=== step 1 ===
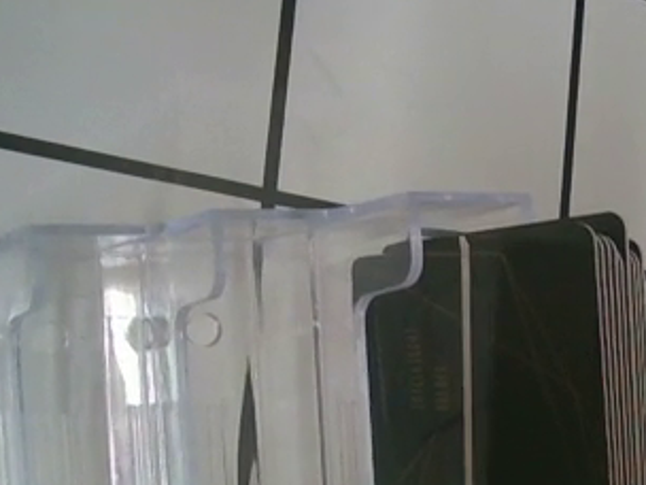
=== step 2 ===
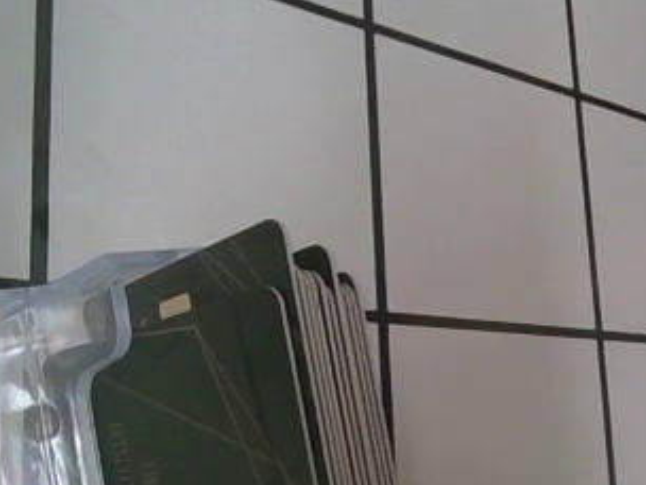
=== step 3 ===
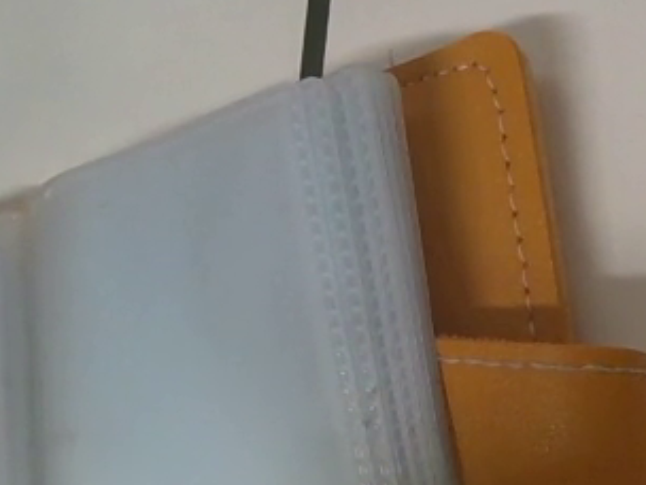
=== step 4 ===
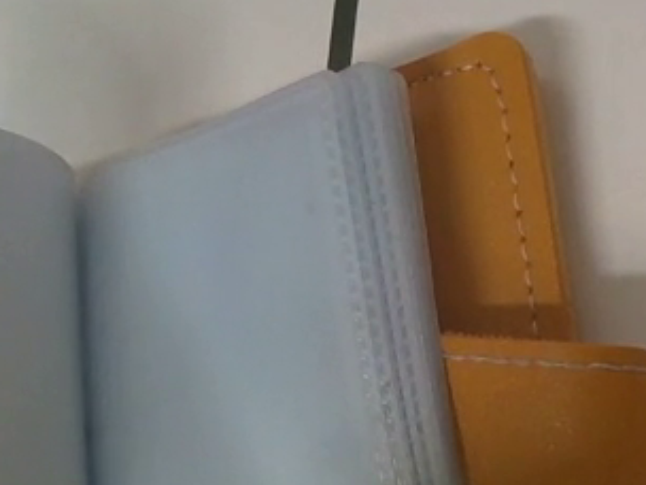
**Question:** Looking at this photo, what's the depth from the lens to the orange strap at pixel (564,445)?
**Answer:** 8 cm

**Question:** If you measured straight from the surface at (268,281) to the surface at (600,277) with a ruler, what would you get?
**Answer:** 4 cm

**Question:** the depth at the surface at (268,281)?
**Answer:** 10 cm

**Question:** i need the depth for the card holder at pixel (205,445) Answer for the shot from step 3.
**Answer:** 10 cm

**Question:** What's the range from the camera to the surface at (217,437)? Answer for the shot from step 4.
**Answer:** 10 cm

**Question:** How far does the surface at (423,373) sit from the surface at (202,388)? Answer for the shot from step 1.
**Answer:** 9 cm

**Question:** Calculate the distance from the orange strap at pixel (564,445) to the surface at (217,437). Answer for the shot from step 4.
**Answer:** 4 cm

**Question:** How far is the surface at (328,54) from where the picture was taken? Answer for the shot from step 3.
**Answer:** 12 cm

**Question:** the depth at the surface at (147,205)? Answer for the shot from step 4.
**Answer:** 11 cm

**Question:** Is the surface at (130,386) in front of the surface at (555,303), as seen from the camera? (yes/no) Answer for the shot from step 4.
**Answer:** no

